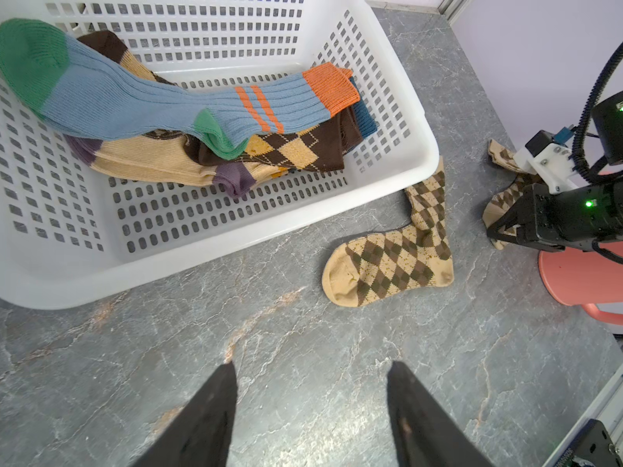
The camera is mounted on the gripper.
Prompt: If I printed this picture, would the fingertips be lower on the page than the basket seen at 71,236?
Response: yes

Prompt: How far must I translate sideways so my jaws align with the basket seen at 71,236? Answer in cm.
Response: left by 17.3

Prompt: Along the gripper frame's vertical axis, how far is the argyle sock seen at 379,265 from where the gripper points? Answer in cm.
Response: down by 9.0

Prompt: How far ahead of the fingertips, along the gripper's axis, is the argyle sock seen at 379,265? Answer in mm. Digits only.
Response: 202

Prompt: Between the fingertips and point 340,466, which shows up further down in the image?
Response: point 340,466

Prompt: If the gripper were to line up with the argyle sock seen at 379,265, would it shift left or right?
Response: right

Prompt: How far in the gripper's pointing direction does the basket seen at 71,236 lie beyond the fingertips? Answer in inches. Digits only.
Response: 4.2

